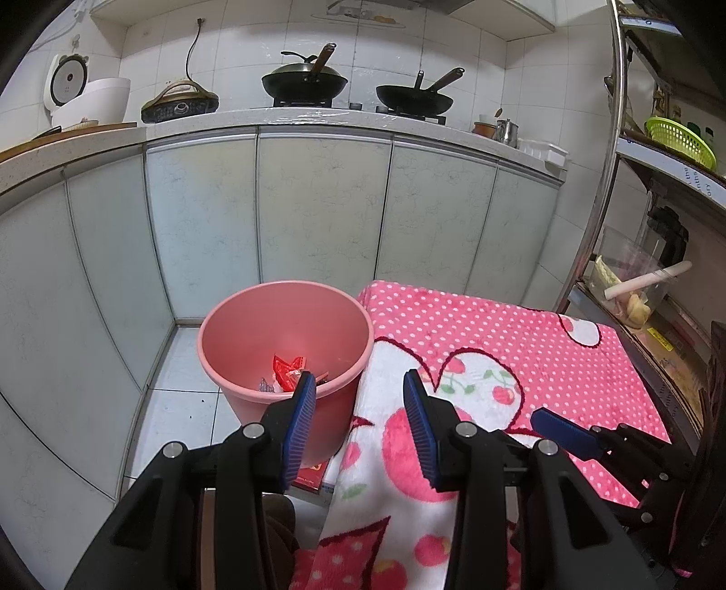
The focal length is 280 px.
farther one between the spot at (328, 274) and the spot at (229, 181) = spot at (328, 274)
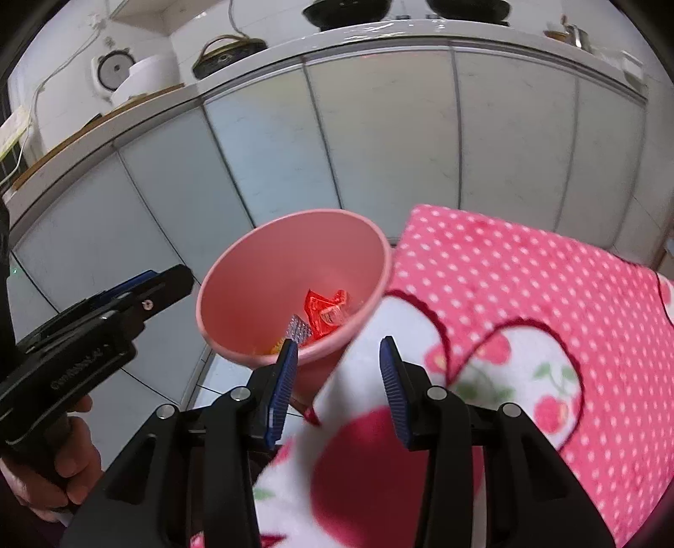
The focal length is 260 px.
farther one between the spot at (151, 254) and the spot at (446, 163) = spot at (446, 163)
